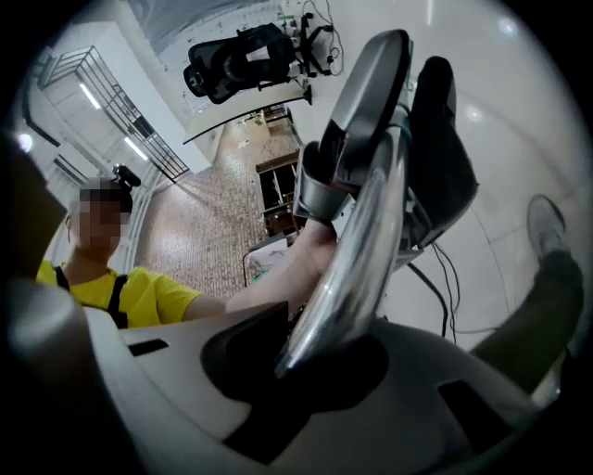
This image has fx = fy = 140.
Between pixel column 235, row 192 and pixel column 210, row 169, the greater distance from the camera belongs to pixel column 210, row 169.
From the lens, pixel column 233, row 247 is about 2.2m away.
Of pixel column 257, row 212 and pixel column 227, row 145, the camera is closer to pixel column 257, row 212.
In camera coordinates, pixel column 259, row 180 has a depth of 2.0m.
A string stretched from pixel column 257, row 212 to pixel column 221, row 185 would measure 1.3m.
